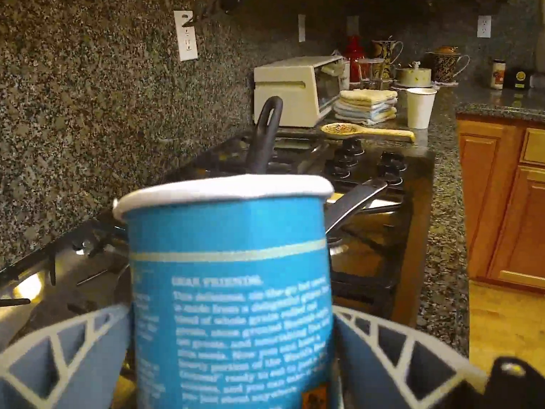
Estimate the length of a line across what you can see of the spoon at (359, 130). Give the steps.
Actual size ~ 25.0 cm
Endpoints: (320, 127), (415, 135)
Size in the image = sqrt((415 - 320)**2 + (135 - 127)**2) = 95 px
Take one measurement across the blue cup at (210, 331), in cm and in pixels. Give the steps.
Actual size ~ 5.7 cm
Endpoints: (135, 339), (332, 319)
Size in the image = sqrt((332 - 135)**2 + (339 - 319)**2) = 198 px
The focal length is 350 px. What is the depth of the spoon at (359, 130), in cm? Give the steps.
Depth = focal length * actual size / size in the image = 350 * 25.0 / 95 = 92.1 cm
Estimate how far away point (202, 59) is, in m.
0.875
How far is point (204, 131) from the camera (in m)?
0.939
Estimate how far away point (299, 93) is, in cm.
103.7
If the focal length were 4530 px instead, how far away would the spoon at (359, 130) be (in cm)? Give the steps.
Depth = focal length * actual size / size in the image = 4530 * 25.0 / 95 = 1192.1 cm
